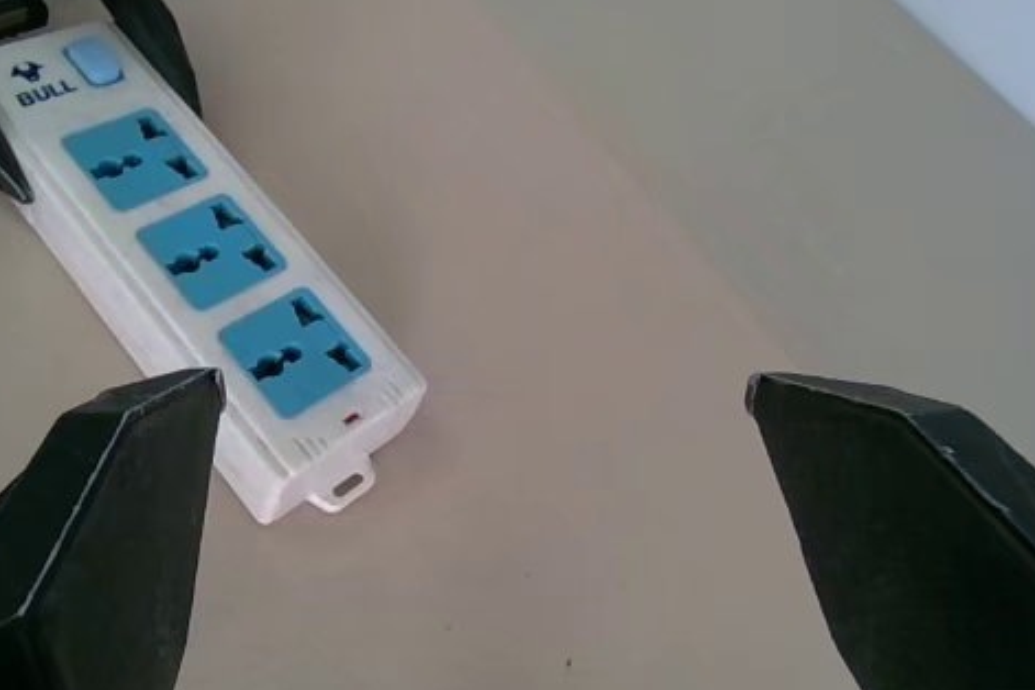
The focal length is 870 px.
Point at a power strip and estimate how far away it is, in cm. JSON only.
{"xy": [192, 264], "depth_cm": 25.4}
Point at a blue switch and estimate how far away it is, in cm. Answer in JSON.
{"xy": [93, 56], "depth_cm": 27.8}
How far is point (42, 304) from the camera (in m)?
0.27
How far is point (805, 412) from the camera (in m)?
0.09
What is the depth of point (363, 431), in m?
0.24
